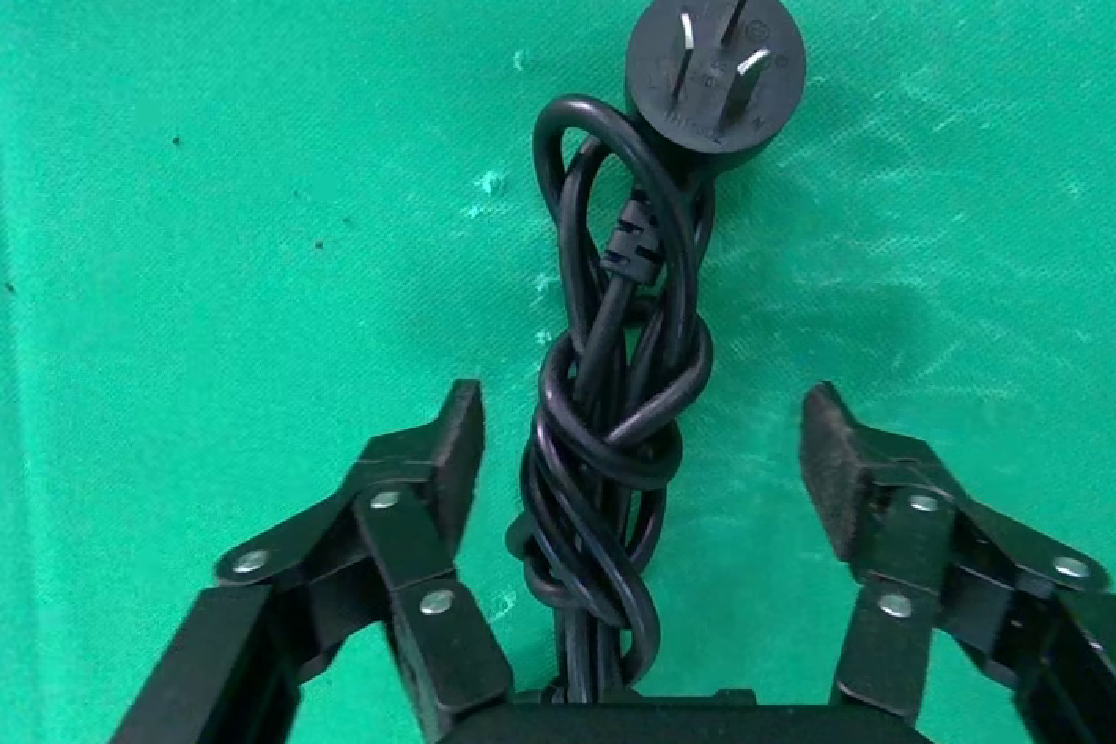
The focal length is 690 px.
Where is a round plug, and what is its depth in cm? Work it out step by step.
Location: (696, 114)
Opposite edges: (627, 88), (803, 88)
Span in pixels = 803 - 627 = 176 px
Real span ≈ 3.4 cm
Depth = focal length · real span / span in pixels = 690 · 3.4 / 176 = 13.3 cm
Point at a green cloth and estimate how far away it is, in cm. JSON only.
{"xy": [224, 298], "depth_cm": 19.5}
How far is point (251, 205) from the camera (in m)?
0.19
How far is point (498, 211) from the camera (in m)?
0.18
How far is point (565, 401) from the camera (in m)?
0.15
